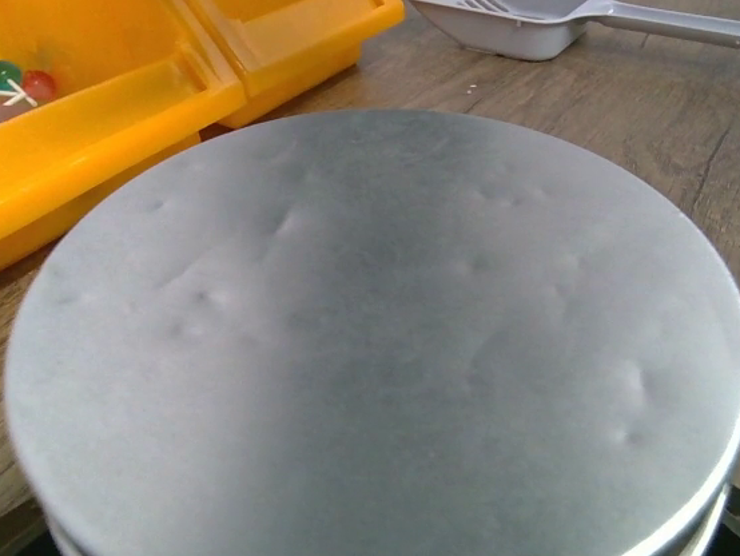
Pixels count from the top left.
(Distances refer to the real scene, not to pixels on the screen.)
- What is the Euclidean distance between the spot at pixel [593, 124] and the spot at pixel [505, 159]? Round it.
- Roughly 18 cm in a straight line.
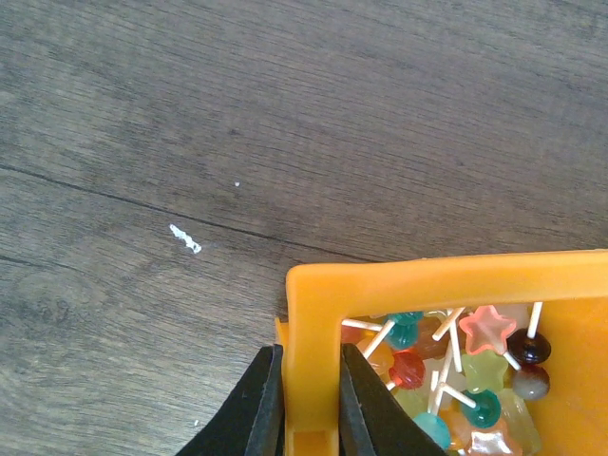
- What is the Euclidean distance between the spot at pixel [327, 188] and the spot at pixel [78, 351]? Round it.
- Roughly 11 cm in a straight line.
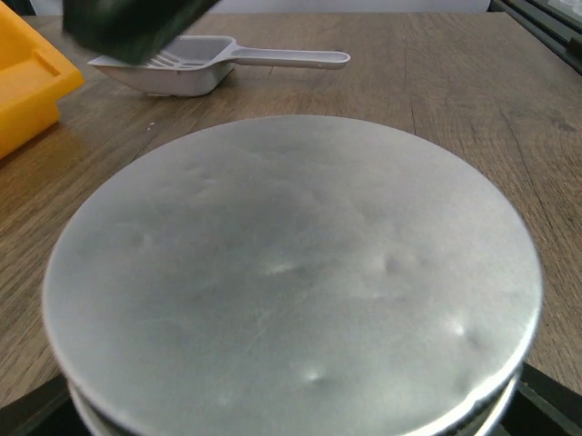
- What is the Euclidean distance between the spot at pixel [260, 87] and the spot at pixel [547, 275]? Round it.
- Roughly 23 cm in a straight line.
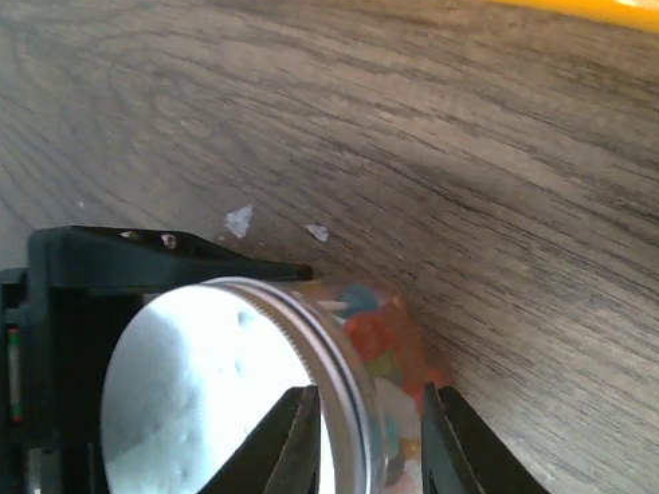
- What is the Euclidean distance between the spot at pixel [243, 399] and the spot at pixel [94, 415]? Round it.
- Roughly 9 cm in a straight line.
